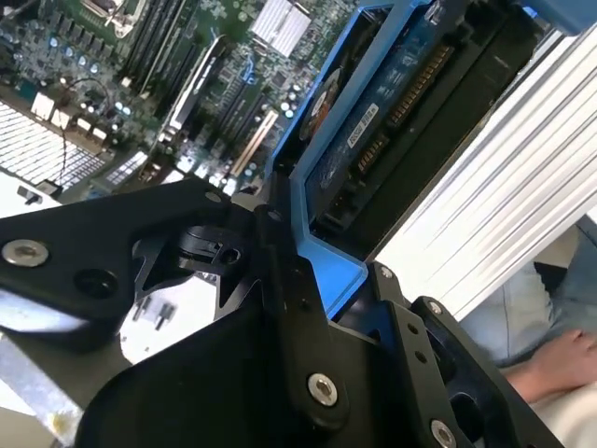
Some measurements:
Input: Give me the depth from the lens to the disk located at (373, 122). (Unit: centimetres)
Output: 11.3 centimetres
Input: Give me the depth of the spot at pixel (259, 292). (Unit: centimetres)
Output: 8.9 centimetres
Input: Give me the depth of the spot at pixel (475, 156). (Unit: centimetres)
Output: 44.0 centimetres
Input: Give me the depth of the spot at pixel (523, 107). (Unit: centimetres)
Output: 41.2 centimetres
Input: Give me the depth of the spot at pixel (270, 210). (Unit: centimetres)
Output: 11.8 centimetres
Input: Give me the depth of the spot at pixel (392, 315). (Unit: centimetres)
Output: 9.5 centimetres
